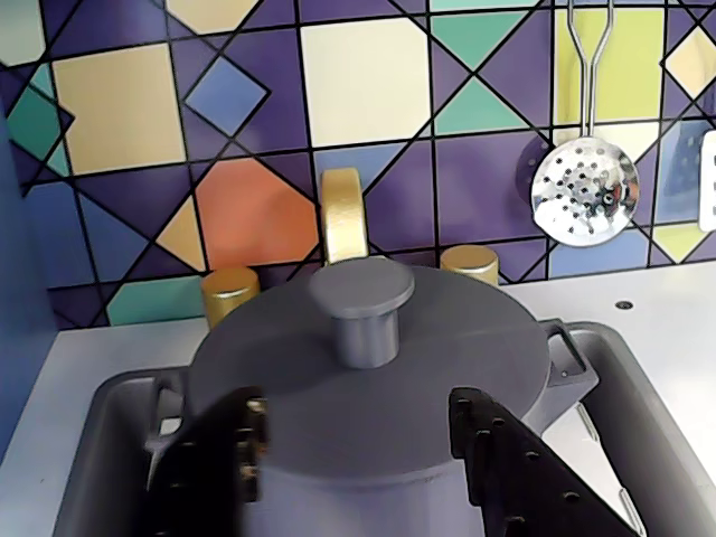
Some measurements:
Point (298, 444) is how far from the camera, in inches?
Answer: 6.3 inches
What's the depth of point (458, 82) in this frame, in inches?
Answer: 13.0 inches
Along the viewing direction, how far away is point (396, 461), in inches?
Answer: 6.1 inches
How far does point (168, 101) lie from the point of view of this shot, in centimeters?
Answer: 31.8 centimeters
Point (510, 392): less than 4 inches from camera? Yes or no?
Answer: no
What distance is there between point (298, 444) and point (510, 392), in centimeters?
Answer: 5.1 centimeters
